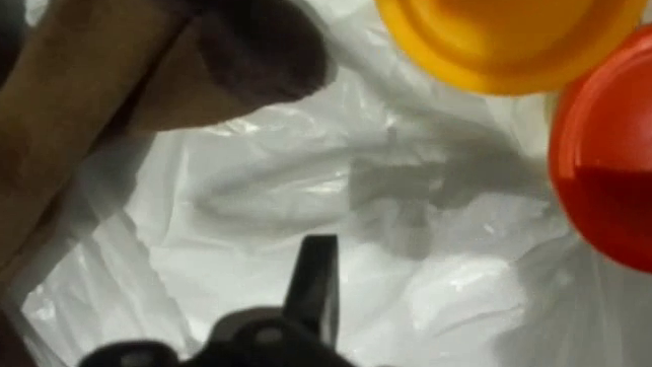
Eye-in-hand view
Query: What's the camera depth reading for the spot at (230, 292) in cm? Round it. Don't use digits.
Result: twenty-four centimetres
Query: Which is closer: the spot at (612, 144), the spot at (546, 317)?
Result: the spot at (612, 144)
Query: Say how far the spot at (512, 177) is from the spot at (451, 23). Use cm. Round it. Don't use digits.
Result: eight centimetres
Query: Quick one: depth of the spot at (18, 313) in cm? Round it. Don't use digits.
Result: twenty-four centimetres
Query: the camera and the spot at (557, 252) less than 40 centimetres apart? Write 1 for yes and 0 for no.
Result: 1
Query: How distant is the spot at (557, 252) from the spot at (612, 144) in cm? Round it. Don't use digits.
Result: eight centimetres
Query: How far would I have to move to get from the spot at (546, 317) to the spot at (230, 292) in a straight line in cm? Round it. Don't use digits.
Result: ten centimetres
